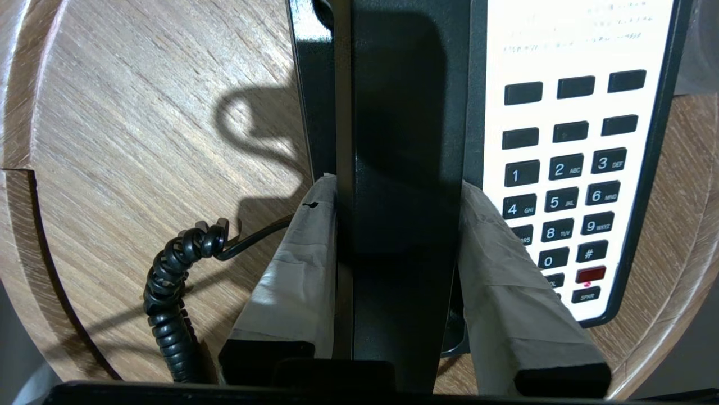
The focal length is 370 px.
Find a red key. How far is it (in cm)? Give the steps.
Location: (591, 274)
Endpoints: (576, 277), (605, 272)
Apparent span = √((605 − 576)² + (277 − 272)²) = 29 px
Real span ≈ 1.5 cm
Distance = focal length × real span ÷ apparent span = 370 × 1.5 ÷ 29 = 19.1 cm
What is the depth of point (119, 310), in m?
0.188
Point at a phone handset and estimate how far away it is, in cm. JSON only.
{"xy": [401, 168], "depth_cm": 11.6}
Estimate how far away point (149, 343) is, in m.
0.196
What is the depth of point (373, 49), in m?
0.105
